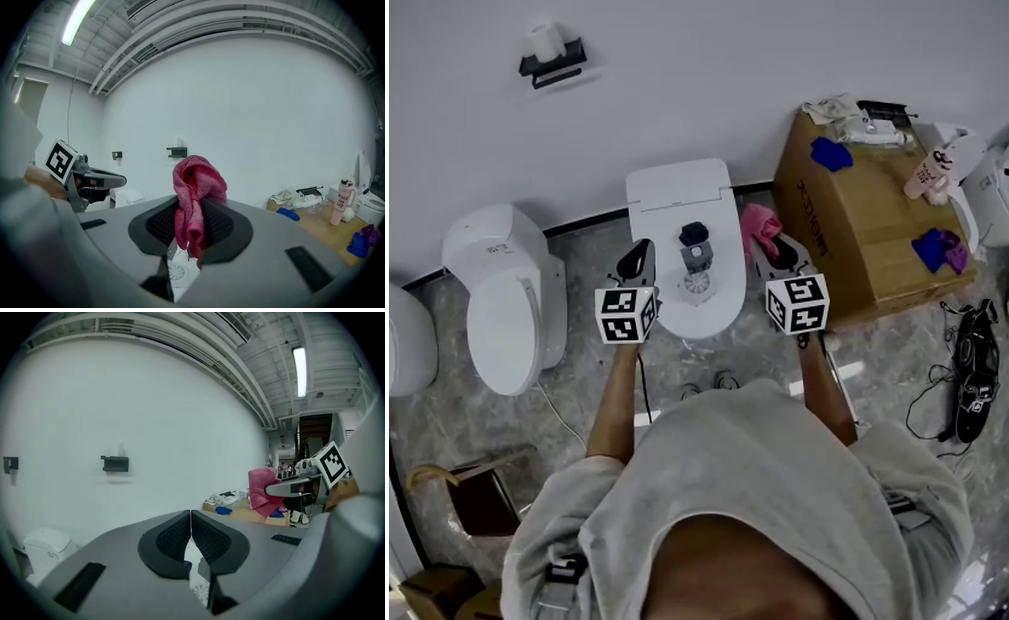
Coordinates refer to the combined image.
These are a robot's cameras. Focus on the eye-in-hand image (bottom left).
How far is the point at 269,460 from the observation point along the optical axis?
8.399 ft

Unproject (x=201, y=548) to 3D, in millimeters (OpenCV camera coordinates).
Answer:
(12, 90, 79)

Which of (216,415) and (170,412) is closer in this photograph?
(170,412)

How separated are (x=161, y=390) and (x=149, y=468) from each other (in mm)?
715

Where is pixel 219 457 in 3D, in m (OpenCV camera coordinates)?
(0.348, -0.117, 1.093)

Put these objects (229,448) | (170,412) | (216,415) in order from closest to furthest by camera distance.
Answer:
(170,412) → (216,415) → (229,448)

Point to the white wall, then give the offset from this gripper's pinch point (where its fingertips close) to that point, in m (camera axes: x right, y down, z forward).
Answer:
(151,402), offset (-0.334, -0.576, 0.510)

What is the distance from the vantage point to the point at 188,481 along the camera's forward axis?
33.20 inches

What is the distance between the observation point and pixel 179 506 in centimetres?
78.5

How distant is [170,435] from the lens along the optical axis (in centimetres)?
73.1

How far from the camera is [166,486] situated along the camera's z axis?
719mm

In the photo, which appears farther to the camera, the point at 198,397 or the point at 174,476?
the point at 198,397

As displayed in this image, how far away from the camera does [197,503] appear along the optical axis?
91.0 centimetres

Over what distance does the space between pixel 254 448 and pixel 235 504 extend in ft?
5.351

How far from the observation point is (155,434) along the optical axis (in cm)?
65.7

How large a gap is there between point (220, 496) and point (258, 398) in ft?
7.260

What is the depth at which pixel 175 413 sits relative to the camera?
750mm

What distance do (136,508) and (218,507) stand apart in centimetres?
72.0
